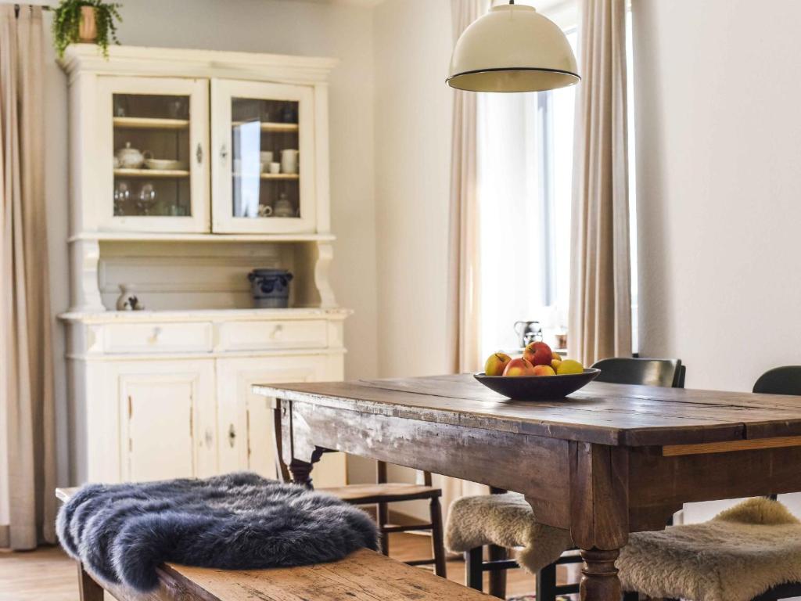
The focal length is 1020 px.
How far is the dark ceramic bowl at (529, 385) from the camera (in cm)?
228.9
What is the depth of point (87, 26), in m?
4.430
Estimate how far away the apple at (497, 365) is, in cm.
237.1
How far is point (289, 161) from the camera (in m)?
4.773
